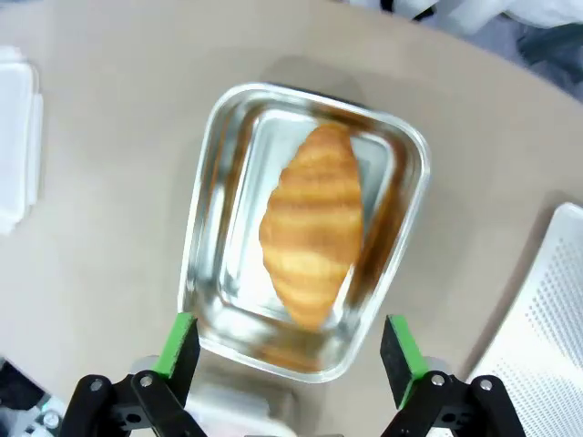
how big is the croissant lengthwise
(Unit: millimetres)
approx. 111mm

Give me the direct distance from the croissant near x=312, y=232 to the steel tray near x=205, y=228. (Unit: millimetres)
approx. 76mm

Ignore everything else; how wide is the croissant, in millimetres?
approx. 66mm

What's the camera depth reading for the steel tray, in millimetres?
approx. 221mm

